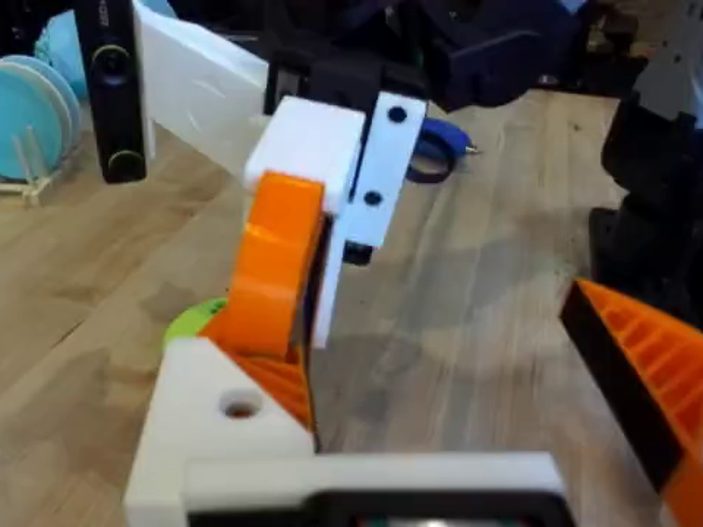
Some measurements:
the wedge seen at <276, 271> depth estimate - 14.1 cm
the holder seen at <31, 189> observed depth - 53.9 cm
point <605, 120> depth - 79.2 cm
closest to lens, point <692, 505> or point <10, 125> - Point <692, 505>
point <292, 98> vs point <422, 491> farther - Point <292, 98>
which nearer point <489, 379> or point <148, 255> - Point <489, 379>
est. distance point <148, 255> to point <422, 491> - 44.4 cm
